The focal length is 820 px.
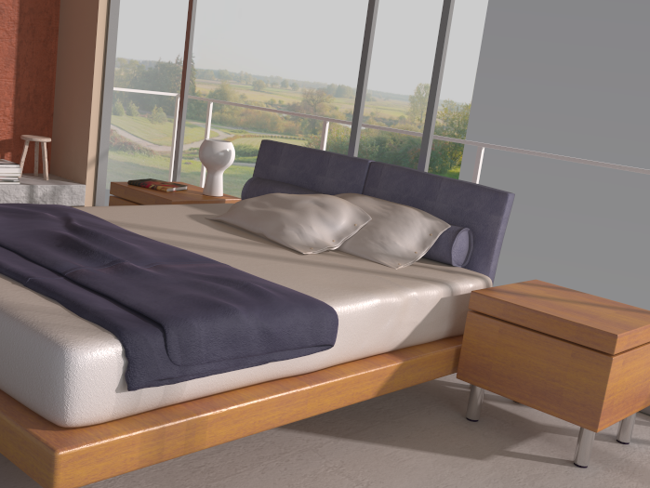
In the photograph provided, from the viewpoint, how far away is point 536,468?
3.16m

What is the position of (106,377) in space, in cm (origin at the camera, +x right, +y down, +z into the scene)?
(-60, 37, 225)

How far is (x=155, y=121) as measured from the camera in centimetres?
2321

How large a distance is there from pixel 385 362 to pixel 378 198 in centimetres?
121

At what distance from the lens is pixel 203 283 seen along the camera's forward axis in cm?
281

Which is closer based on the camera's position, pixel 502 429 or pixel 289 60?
pixel 502 429

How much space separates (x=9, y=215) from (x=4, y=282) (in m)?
1.01

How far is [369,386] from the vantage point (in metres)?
3.10

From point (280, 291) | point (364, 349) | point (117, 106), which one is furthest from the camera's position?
point (117, 106)

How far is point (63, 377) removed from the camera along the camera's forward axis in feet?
7.15

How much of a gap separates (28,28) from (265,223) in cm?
390

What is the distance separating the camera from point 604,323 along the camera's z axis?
319 cm

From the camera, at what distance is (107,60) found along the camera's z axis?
664cm

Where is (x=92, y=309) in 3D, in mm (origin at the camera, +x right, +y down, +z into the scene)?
(-685, 194, 2403)

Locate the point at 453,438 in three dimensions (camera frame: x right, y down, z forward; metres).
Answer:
(0.52, 0.78, 3.33)

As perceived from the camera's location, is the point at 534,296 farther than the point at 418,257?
No

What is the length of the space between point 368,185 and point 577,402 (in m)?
1.69

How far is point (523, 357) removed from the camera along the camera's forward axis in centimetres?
330

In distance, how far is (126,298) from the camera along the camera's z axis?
2.54 meters

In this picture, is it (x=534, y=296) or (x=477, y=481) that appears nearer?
(x=477, y=481)

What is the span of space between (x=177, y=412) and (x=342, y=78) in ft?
72.0

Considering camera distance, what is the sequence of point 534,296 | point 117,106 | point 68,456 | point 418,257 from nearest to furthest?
1. point 68,456
2. point 534,296
3. point 418,257
4. point 117,106

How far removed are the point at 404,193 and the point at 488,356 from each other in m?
1.13
